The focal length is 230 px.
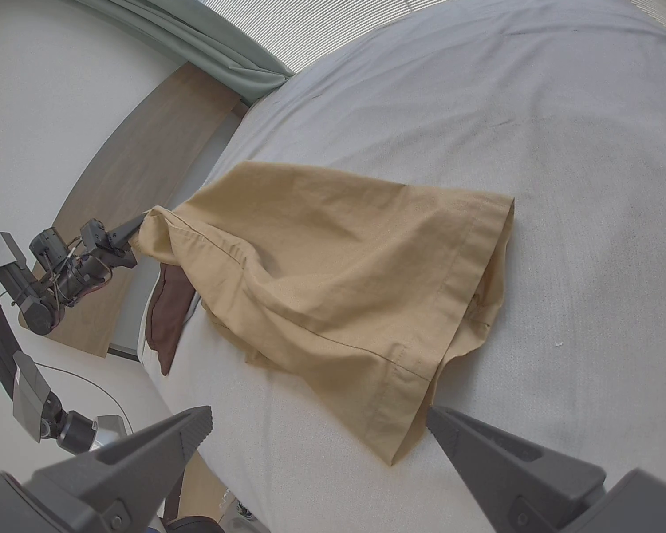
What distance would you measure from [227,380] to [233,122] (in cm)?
135.8

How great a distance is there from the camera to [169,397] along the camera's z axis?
35.8cm

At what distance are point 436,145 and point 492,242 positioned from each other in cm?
16.0

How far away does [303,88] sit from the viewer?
2.310 feet

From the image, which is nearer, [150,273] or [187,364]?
[187,364]

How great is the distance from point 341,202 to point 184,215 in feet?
0.722

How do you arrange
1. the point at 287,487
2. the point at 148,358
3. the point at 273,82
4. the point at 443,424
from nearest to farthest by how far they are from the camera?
1. the point at 443,424
2. the point at 287,487
3. the point at 148,358
4. the point at 273,82

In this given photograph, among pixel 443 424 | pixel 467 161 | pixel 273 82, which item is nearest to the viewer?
pixel 443 424

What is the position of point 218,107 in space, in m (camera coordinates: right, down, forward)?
(-0.606, -0.891, 1.047)

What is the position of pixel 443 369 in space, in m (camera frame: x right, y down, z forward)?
(0.077, 0.068, 0.139)

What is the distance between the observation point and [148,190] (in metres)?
0.788

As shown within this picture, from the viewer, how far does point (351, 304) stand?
141 mm

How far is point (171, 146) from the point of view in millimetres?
866

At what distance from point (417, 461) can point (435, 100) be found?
0.401 m

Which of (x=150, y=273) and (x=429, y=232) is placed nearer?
(x=429, y=232)

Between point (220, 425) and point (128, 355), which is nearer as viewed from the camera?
point (220, 425)

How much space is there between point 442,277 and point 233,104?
1503 millimetres

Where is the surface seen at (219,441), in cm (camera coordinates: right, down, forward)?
(-14.7, 22.6, 22.7)

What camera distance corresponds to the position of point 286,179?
22.2 cm

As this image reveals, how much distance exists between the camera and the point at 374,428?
0.124 metres

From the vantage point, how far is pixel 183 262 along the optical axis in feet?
0.790

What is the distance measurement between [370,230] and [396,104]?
10.47 inches

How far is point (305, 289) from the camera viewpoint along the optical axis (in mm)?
153
